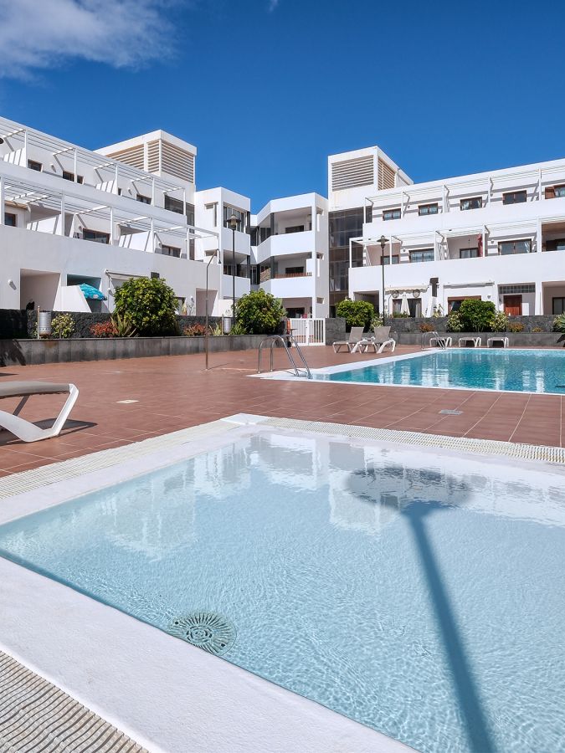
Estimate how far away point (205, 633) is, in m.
2.164
